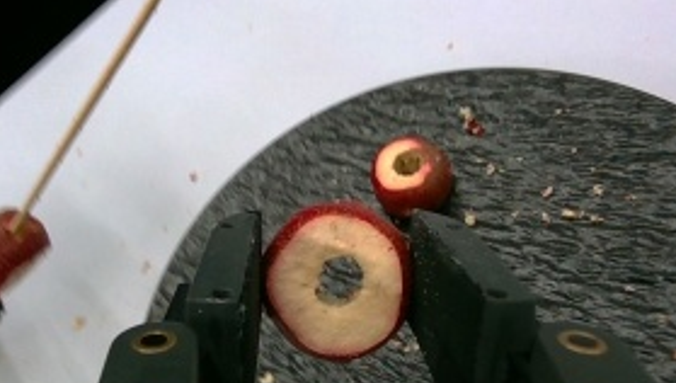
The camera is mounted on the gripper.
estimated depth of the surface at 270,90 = 295 millimetres.
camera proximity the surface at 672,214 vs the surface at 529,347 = The surface at 529,347.
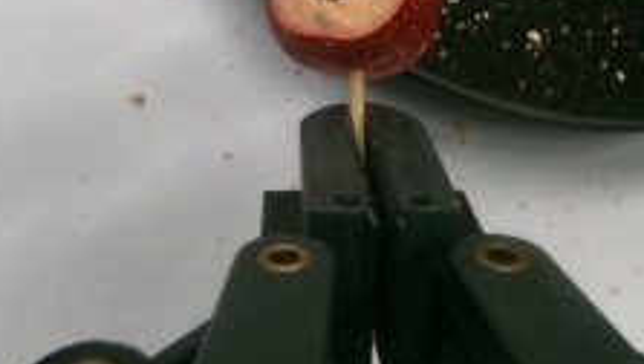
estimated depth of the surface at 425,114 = 194 millimetres.
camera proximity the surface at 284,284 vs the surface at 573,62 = The surface at 284,284.
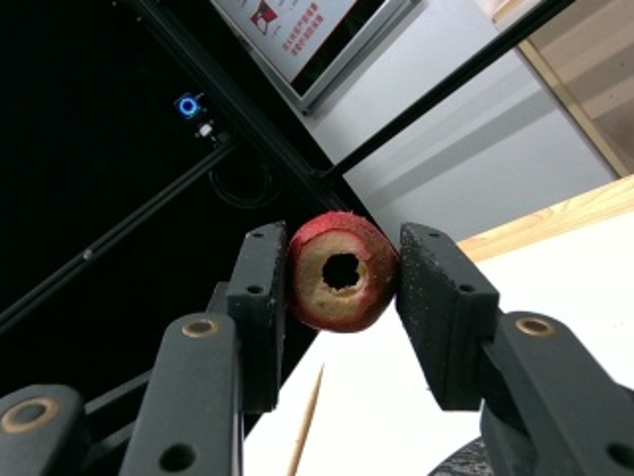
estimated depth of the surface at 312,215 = 1635 millimetres.
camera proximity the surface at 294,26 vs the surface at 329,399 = The surface at 329,399.
